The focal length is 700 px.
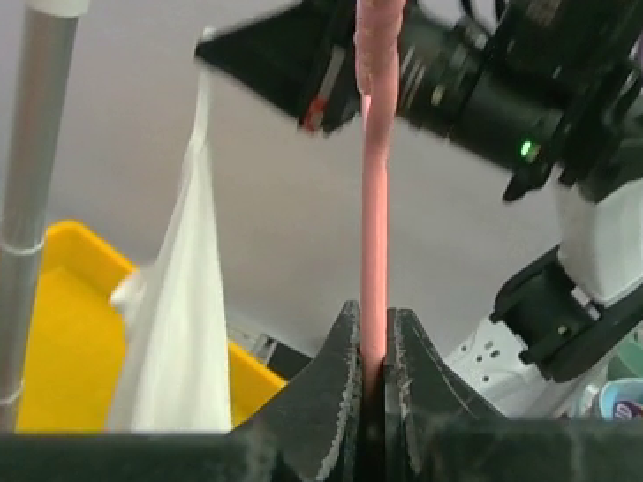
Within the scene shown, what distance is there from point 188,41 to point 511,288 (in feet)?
1.513

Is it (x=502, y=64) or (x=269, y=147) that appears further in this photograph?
(x=269, y=147)

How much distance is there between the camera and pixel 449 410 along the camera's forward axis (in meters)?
0.089

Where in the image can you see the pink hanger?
[378,73]

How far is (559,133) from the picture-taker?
34.9cm

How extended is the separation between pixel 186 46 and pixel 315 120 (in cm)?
48.7

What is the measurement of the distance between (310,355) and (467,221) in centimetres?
31.4

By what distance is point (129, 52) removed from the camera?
831 millimetres

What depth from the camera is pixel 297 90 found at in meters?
0.391

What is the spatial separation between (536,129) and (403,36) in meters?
0.083

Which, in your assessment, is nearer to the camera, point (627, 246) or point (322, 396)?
point (322, 396)

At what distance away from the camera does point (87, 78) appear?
86.6cm

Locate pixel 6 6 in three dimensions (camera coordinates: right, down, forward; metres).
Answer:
(-0.369, -0.277, 0.851)

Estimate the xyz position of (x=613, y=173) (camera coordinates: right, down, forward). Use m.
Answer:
(0.164, -0.038, 0.374)

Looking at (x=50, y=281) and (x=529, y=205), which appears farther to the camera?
(x=50, y=281)

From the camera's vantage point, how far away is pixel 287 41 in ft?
1.261

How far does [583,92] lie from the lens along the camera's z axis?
0.339 metres

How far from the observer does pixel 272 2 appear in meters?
0.752
